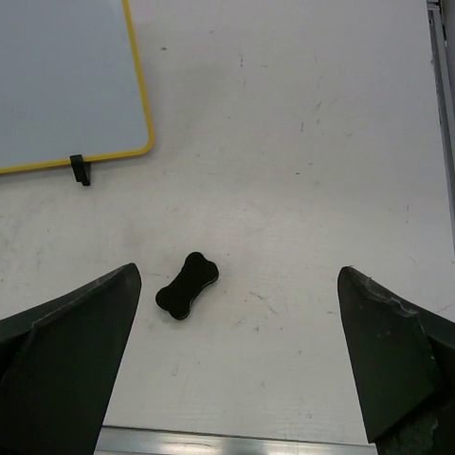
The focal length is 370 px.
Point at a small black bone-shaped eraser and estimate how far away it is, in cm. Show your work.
Position in the image: (199, 272)
Edge pixels: (167, 310), (208, 260)
Apparent size = √((208 - 167)² + (310 - 260)²) = 65 px
Physical size ≈ 6.8 cm
Depth = focal length × physical size / apparent size = 370 × 6.8 / 65 = 38.7 cm
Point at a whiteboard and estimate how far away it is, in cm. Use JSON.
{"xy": [47, 89], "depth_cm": 41.1}
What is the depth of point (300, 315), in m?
0.413
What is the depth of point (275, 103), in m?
0.502
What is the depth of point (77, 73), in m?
0.405
